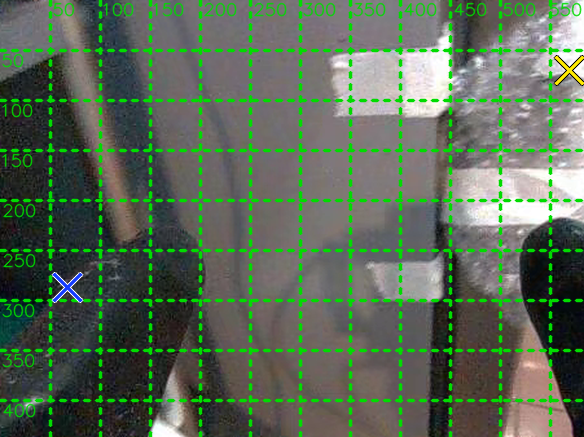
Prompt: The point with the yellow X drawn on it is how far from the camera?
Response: About 0.231 m

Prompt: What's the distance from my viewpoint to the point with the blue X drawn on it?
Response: About 0.073 m

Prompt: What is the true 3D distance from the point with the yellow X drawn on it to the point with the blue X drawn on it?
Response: About 0.234 m

